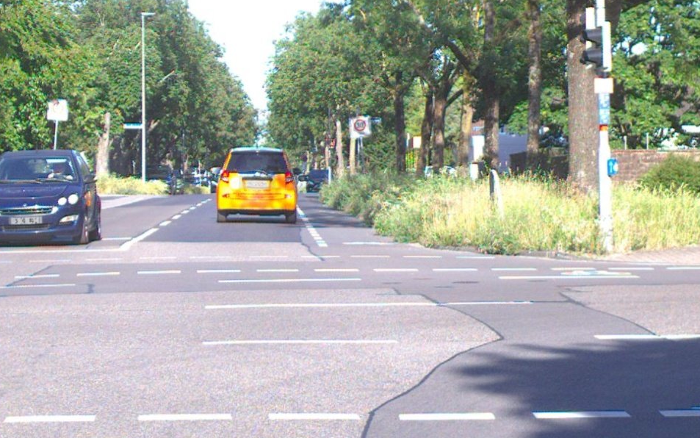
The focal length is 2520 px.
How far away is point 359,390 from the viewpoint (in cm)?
1499

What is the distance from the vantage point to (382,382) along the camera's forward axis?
50.6 feet

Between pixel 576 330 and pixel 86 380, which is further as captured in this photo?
pixel 576 330

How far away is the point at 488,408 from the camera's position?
14.0 metres

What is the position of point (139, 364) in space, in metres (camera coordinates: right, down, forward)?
(-1.40, 0.96, 16.76)

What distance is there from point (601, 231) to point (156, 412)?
1989 cm

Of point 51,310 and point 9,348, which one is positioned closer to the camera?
point 9,348

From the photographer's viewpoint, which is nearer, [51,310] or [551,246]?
[51,310]

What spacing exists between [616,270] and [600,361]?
38.6ft

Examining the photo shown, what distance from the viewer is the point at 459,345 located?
18.6 m

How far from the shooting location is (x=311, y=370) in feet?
53.1

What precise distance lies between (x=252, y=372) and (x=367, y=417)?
255 centimetres

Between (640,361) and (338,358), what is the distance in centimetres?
208

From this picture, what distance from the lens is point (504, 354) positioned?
17.5 meters

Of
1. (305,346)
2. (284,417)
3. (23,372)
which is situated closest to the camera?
(284,417)

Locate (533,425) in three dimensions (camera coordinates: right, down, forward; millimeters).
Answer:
(964, 1074, 13266)

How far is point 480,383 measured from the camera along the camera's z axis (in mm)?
15159

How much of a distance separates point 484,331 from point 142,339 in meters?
2.68

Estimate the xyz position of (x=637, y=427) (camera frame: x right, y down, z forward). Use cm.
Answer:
(149, 107, 1308)

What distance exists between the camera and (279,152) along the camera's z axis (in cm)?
5201

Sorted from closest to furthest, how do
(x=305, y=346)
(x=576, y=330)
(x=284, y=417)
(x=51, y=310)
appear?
(x=284, y=417)
(x=305, y=346)
(x=576, y=330)
(x=51, y=310)

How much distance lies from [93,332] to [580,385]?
582 cm

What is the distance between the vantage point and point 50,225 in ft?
122
